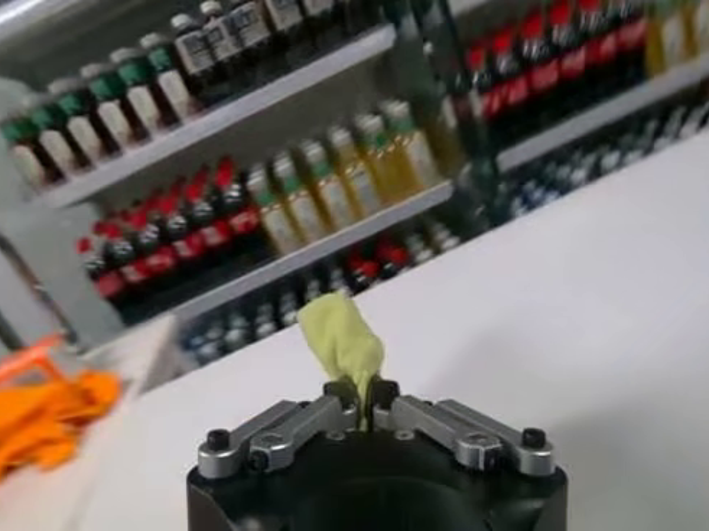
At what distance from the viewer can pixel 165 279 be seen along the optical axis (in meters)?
1.096

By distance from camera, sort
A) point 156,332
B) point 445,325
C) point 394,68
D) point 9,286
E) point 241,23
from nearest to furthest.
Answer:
point 445,325
point 156,332
point 241,23
point 394,68
point 9,286

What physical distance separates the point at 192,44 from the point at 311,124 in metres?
0.414

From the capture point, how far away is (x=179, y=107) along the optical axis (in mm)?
1004

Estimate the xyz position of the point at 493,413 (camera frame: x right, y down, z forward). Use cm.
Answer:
(10.4, 11.2, 36.3)

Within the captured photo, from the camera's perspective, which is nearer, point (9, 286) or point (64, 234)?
point (64, 234)

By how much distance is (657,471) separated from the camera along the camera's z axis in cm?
27.7

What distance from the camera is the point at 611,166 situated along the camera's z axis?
3.783 feet

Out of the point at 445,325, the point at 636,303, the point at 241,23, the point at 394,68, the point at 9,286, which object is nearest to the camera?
the point at 636,303

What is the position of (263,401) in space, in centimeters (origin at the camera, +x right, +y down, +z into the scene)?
(-9.6, 14.4, 49.6)

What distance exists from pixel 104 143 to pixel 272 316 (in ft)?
1.847

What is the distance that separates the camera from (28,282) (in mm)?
946

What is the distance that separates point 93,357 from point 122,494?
0.483 m

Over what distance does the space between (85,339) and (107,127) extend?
0.473 meters

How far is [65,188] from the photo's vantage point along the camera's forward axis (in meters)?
1.005

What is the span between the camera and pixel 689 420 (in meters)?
0.297

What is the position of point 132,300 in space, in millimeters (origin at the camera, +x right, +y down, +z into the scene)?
(-533, 85, 1110)

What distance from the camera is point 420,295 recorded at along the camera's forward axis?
559 millimetres

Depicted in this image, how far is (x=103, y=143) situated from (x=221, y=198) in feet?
0.914

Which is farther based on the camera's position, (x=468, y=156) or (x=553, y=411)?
(x=468, y=156)

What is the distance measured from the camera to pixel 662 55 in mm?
1107

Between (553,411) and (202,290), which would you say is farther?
(202,290)

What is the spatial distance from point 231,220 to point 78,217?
541mm
